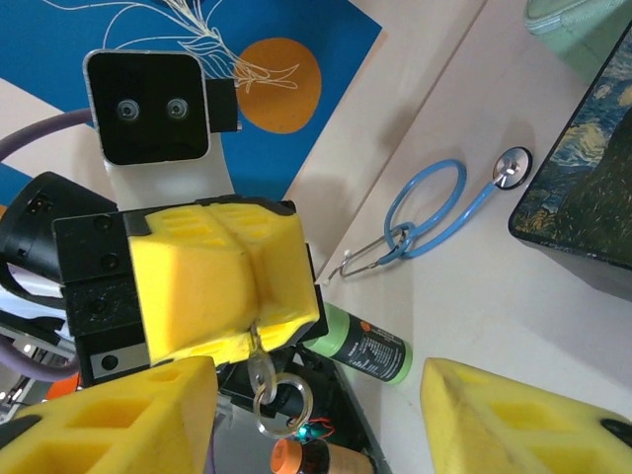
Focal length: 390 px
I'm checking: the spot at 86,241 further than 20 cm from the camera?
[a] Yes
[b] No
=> b
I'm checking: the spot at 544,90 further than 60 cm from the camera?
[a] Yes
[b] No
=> b
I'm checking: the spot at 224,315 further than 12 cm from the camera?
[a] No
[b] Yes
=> a
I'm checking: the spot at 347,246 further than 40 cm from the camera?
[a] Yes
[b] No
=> a
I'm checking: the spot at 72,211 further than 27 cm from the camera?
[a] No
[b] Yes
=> a
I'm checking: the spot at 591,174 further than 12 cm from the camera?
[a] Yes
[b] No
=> a
